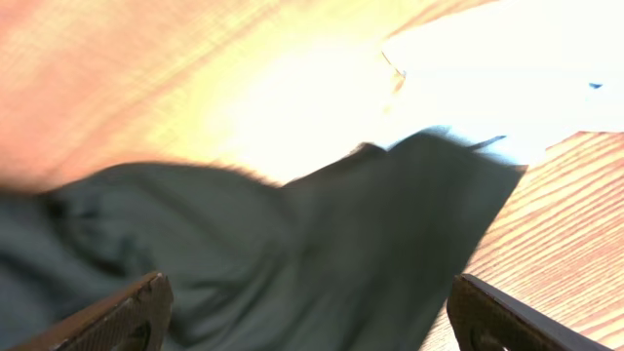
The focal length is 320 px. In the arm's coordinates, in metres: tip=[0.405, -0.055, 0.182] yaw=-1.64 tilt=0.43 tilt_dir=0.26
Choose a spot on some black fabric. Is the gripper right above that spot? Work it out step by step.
Black fabric: pixel (310, 264)
Going straight down, the gripper lands at: (342, 208)
Offset right in the picture: about -0.028 m
Offset up in the picture: about -0.052 m
Picture right, in the arm's axes = (cos(yaw), sin(yaw)) = (cos(-1.64), sin(-1.64)) = (-0.069, -0.998)
Picture up, in the arm's axes = (-sin(yaw), cos(yaw)) = (0.998, -0.069)
Move = offset right * picture right + offset up * picture up = -0.028 * (-0.069, -0.998) + (-0.052) * (0.998, -0.069) = (-0.050, 0.032) m
Target = tip + move = (0.405, -0.055) + (-0.050, 0.032) = (0.355, -0.023) m
Distance to move = sqrt((-0.050)^2 + 0.032^2) = 0.059 m
Lined up (within 0.02 m)? 0.059 >= 0.02, so no
